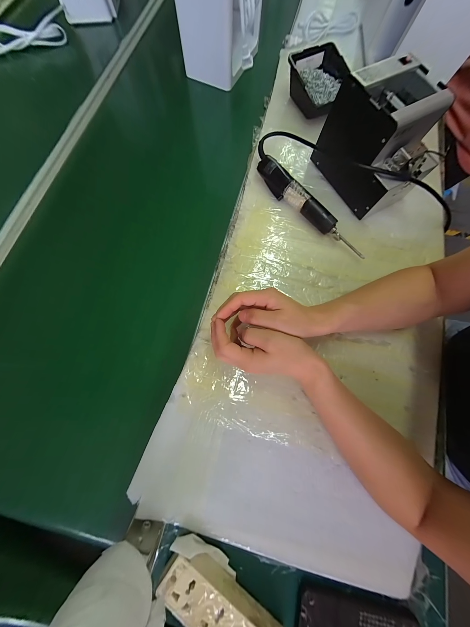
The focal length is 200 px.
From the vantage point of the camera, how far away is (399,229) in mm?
417

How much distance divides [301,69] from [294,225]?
369 mm

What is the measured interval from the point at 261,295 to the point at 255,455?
242 mm

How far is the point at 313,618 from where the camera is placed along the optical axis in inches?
10.19

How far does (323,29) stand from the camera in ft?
1.751

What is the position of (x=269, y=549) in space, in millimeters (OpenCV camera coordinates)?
(49, 329, 279)

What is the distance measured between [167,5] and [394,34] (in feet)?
1.752

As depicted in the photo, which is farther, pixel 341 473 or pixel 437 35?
pixel 437 35

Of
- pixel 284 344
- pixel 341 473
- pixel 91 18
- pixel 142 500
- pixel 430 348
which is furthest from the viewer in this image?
pixel 91 18

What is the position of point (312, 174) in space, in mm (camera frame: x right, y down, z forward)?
(171, -306, 439)

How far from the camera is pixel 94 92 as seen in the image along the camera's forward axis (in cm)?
52.4

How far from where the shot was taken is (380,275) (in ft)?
1.258

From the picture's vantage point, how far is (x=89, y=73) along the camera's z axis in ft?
2.231

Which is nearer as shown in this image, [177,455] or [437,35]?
[177,455]

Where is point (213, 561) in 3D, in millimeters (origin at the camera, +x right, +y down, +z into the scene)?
(-30, 339, 273)

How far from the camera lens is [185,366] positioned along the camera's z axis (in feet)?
1.083

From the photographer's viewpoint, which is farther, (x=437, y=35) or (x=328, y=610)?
(x=437, y=35)

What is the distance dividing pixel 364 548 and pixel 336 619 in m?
0.089

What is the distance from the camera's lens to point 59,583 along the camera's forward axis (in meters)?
0.289

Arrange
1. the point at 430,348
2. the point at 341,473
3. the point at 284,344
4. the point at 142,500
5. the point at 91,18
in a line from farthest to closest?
the point at 91,18, the point at 430,348, the point at 341,473, the point at 142,500, the point at 284,344

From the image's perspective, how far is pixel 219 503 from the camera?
0.935 feet

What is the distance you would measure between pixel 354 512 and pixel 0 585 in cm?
50.8

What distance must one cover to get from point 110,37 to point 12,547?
4.214 ft
